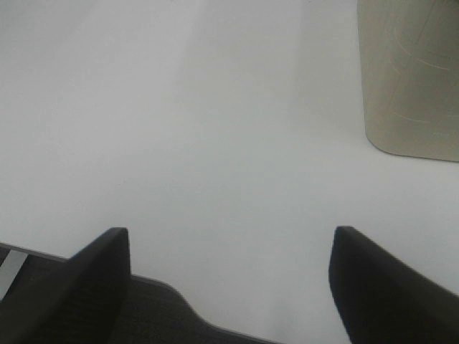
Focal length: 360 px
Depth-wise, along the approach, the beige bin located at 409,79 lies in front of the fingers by 22 centimetres.
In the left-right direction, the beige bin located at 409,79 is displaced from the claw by 17 centimetres to the right.
